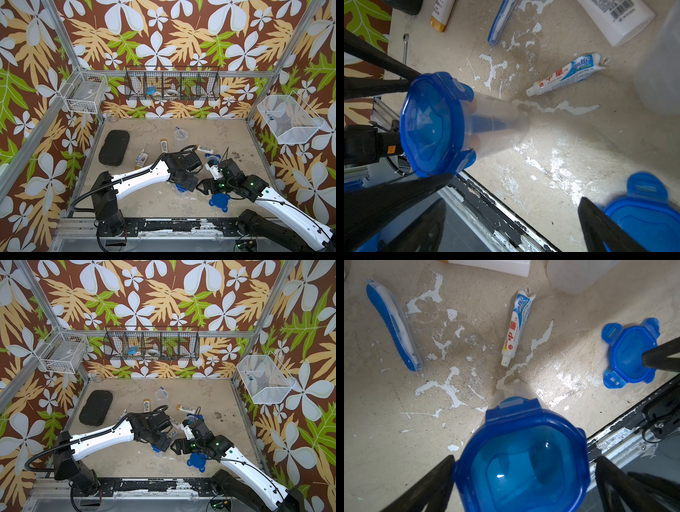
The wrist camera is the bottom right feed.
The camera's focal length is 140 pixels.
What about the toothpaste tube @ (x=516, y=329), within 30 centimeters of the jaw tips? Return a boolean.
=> True
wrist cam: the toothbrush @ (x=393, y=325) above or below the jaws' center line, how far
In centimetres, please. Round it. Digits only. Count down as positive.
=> -7
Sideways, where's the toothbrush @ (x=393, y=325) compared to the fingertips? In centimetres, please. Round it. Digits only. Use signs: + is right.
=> -17
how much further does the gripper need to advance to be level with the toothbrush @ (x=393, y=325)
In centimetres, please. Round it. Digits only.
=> 13
